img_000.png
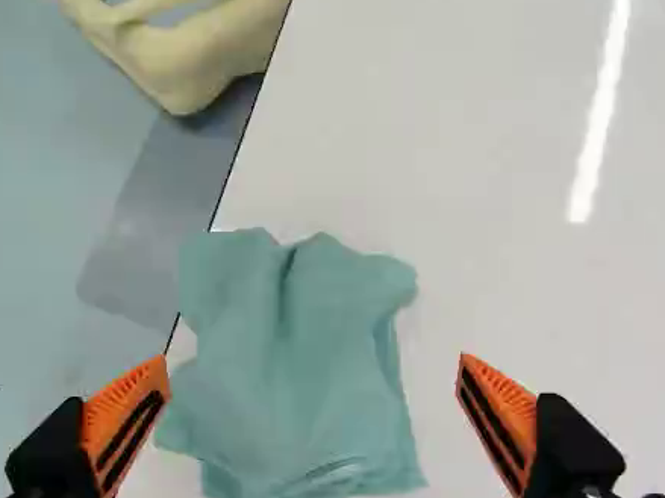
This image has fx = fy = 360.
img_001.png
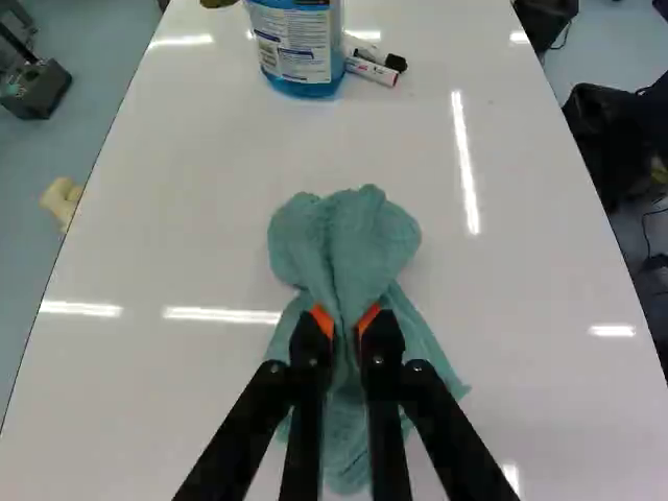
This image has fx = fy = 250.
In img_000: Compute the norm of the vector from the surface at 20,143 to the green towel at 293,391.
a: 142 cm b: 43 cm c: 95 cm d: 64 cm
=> a
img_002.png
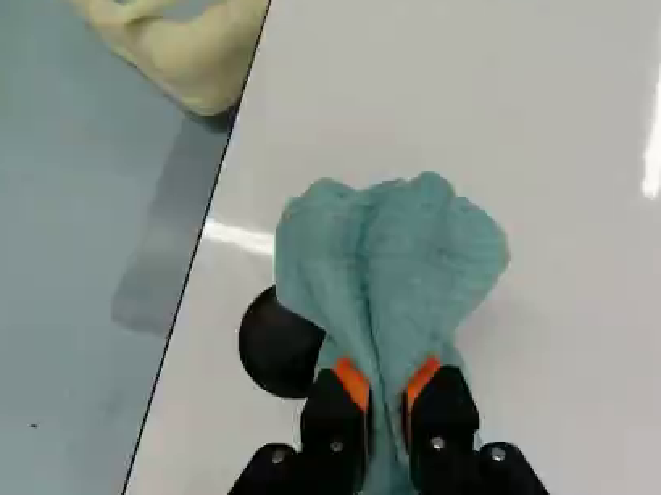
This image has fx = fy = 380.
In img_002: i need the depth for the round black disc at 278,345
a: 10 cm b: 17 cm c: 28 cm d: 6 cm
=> c
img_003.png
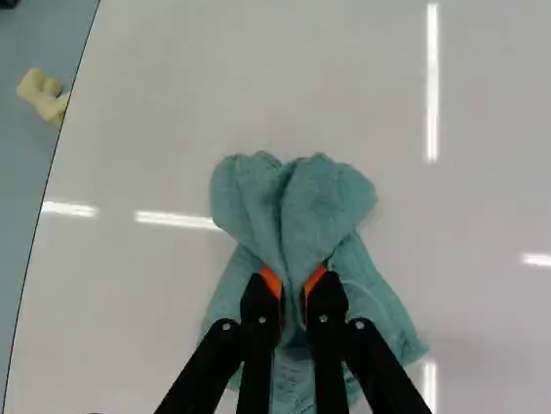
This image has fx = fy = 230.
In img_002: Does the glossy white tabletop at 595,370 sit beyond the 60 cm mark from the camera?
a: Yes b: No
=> b
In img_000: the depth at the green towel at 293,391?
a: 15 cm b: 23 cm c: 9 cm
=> b
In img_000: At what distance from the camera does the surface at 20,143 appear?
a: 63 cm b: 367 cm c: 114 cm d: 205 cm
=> c
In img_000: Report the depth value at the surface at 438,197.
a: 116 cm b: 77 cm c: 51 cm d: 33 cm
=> d
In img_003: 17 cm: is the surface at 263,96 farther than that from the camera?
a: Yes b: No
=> a
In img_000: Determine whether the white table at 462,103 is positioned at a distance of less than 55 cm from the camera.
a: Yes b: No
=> a
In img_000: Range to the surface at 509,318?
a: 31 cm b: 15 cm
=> a
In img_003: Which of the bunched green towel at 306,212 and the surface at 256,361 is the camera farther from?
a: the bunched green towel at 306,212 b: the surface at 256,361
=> a
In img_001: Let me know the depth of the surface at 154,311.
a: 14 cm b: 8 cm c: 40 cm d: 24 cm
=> d
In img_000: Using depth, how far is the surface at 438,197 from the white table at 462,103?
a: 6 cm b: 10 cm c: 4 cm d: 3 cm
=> b
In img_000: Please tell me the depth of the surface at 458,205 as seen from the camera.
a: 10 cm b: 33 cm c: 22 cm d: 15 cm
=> b
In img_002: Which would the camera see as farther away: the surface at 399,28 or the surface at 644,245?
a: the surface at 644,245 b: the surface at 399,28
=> b
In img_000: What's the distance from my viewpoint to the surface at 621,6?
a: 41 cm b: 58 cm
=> a
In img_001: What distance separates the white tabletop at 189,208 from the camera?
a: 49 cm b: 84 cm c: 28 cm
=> c
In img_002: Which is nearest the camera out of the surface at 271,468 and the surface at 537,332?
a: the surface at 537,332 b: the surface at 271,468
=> b
